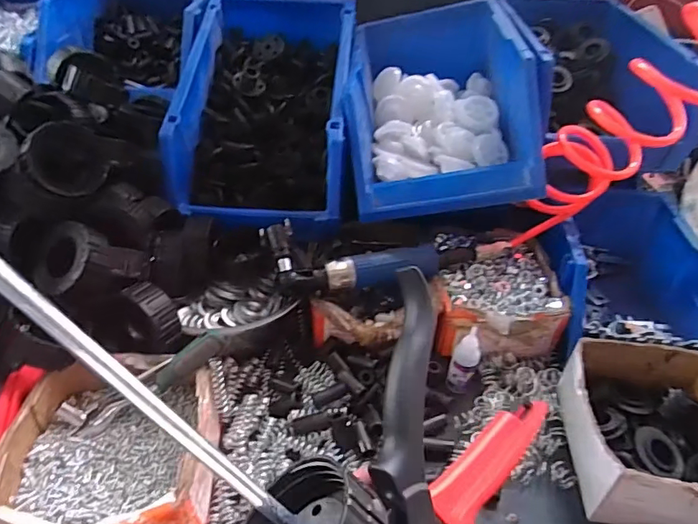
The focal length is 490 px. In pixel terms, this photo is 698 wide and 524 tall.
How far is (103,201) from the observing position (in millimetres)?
464

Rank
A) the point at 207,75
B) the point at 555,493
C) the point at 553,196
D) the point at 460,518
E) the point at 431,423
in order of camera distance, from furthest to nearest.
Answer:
the point at 207,75
the point at 553,196
the point at 431,423
the point at 555,493
the point at 460,518

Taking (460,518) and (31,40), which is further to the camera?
(31,40)

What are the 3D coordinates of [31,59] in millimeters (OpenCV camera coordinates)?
(-395, -252, 603)

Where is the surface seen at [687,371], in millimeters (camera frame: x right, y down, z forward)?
(322, 105, 478)

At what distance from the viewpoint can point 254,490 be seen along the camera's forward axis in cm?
20.3

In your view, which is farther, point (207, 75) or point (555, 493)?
point (207, 75)

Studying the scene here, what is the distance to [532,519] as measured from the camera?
1.348 ft

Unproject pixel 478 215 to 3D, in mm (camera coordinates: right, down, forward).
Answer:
(164, -60, 631)

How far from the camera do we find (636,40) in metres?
0.690

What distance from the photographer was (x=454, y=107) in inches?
24.69

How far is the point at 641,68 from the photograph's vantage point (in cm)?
46.8

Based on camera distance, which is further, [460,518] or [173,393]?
[173,393]

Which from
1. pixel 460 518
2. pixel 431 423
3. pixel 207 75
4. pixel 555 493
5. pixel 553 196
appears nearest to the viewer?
pixel 460 518

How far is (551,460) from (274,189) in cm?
42.5

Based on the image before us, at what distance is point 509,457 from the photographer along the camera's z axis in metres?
0.305

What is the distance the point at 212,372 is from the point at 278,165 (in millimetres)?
295

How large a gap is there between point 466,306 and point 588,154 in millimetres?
223

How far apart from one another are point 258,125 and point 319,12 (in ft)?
0.694

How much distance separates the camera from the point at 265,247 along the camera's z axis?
530mm

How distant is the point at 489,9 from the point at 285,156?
342mm

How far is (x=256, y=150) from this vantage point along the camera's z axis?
2.028 feet

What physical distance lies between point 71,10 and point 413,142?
20.13 inches
